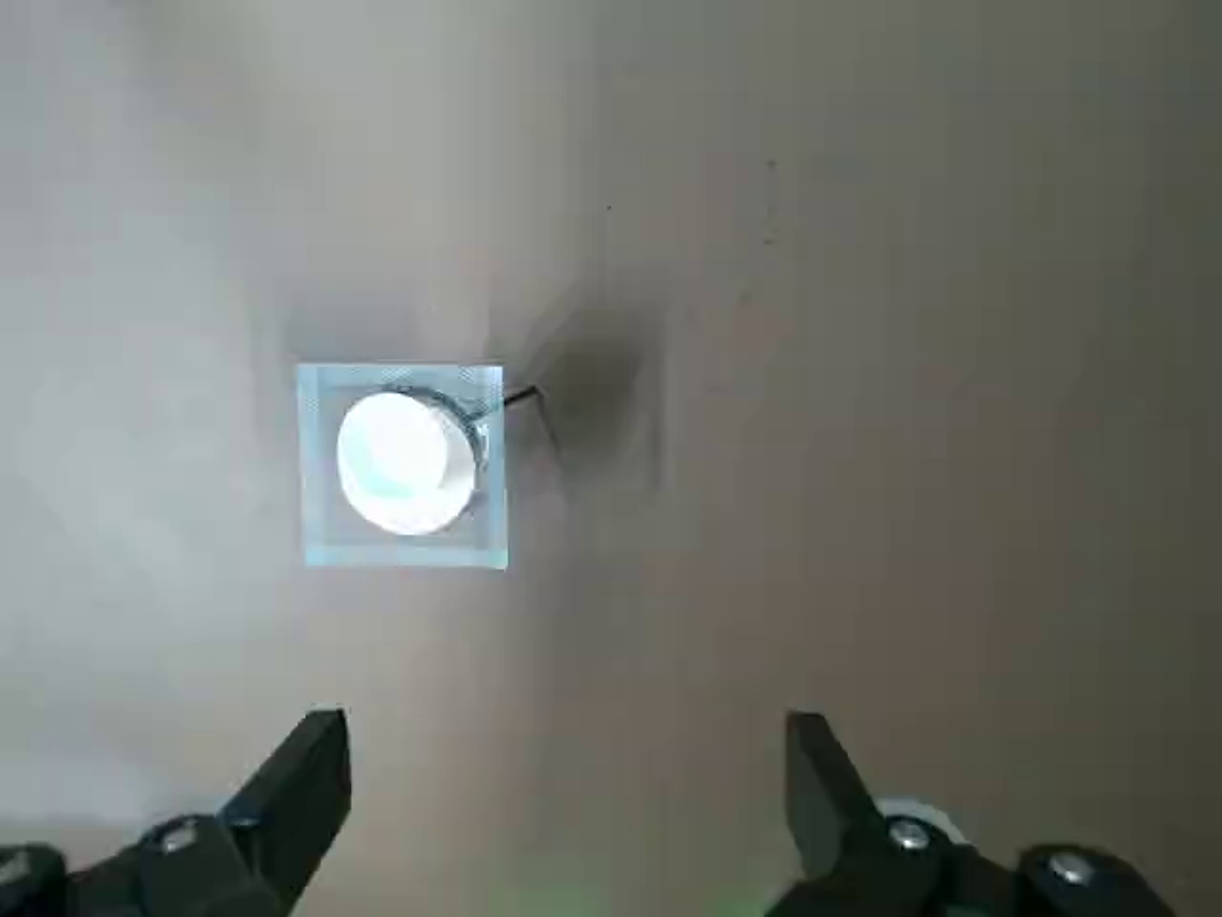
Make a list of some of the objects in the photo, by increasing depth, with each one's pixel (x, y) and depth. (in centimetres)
- white round cylinder: [407, 467]; 44.3 cm
- clear plastic square base: [333, 533]; 46.0 cm

